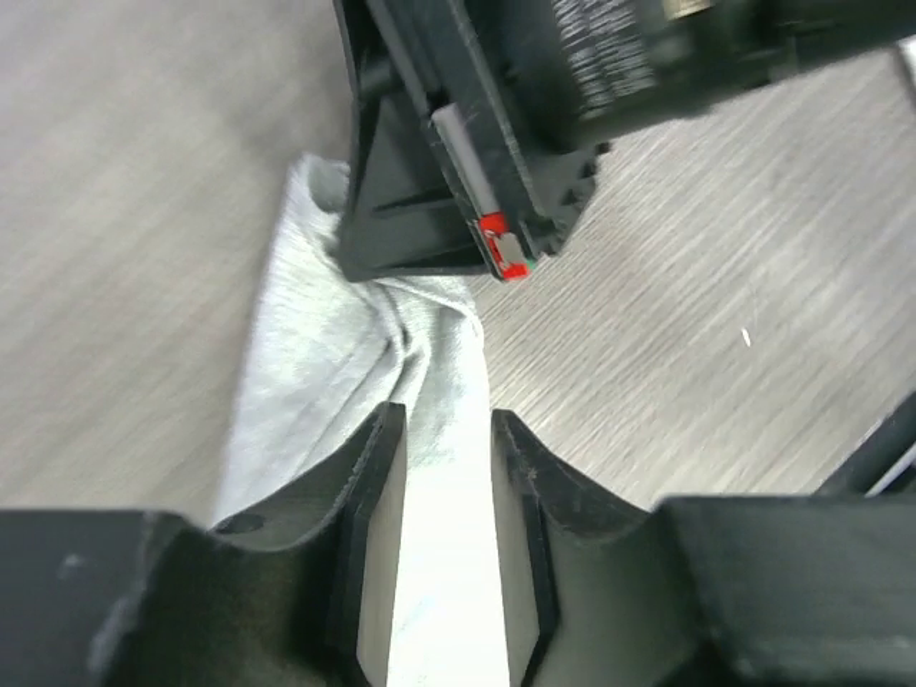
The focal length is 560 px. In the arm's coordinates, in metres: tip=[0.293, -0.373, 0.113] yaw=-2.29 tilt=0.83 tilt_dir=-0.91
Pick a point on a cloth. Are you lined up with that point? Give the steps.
Cloth: pixel (338, 347)
Where the gripper would land if lowered vertically: (404, 374)
Offset right in the image: about -0.028 m
Offset up in the image: about 0.012 m
Image right, in the arm's axes = (cos(yaw), sin(yaw)) = (cos(-2.29), sin(-2.29)) = (-0.659, -0.752)
Image up, in the arm's axes = (-sin(yaw), cos(yaw)) = (0.752, -0.659)
Move = offset right * image right + offset up * image up = -0.028 * (-0.659, -0.752) + 0.012 * (0.752, -0.659) = (0.027, 0.013) m
Target = tip + move = (0.293, -0.373) + (0.027, 0.013) = (0.320, -0.360) m
Length of the move = sqrt(0.027^2 + 0.013^2) = 0.030 m
Lined up (within 0.02 m)? 0.030 >= 0.02, so no
